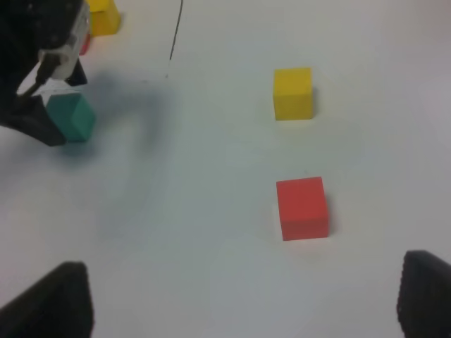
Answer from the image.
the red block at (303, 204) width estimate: 4 cm.
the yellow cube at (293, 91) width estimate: 4 cm.
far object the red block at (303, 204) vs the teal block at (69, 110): The teal block.
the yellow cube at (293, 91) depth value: 45 cm.
